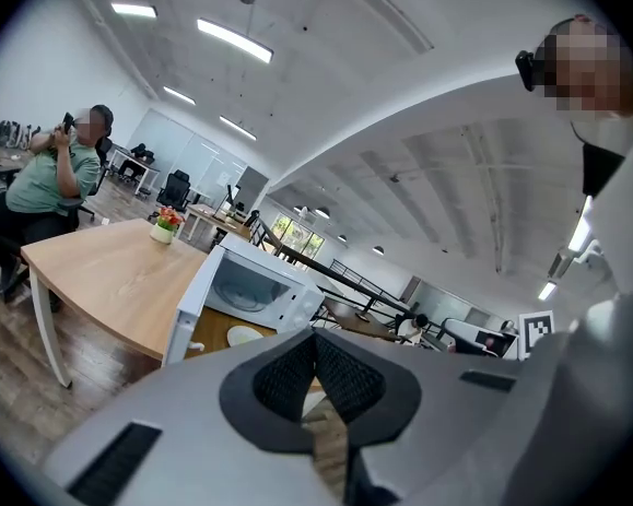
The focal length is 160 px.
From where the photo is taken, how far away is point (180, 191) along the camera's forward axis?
2585mm

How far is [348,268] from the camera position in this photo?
6.494m

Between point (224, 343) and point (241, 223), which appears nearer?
point (224, 343)

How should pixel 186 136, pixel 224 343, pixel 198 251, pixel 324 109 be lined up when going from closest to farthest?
1. pixel 224 343
2. pixel 198 251
3. pixel 324 109
4. pixel 186 136

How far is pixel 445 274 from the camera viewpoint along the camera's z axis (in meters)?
5.094

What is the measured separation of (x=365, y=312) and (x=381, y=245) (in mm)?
4850

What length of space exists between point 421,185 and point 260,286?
378.3 cm

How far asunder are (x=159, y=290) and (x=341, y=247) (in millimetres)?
6394

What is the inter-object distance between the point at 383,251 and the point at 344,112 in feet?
16.080

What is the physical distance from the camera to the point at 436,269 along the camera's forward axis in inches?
206.95

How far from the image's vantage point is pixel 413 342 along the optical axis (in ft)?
7.732

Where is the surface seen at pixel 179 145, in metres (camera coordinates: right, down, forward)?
(-3.939, -3.075, 3.373)

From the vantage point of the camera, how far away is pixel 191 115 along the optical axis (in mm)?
3207

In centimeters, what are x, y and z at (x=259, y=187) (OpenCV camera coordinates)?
(-186.3, -215.4, 500.9)

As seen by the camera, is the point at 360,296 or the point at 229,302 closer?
the point at 229,302

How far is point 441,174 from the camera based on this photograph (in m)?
2.518

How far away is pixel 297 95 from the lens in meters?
2.403

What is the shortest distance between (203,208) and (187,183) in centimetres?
127.0

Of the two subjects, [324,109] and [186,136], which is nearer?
[324,109]

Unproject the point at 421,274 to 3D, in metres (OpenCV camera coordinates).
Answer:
(3.848, 0.827, 5.520)

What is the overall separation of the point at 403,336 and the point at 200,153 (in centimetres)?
659.1

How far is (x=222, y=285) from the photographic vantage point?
671 millimetres

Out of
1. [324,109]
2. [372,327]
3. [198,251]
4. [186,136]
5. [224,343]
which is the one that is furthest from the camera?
[186,136]
